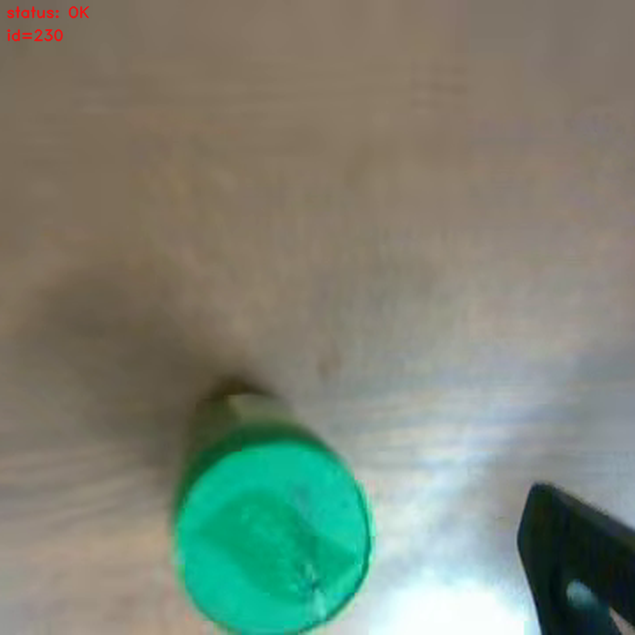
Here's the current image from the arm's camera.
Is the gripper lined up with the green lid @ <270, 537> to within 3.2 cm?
No

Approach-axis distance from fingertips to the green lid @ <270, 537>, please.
Around 6.5 cm

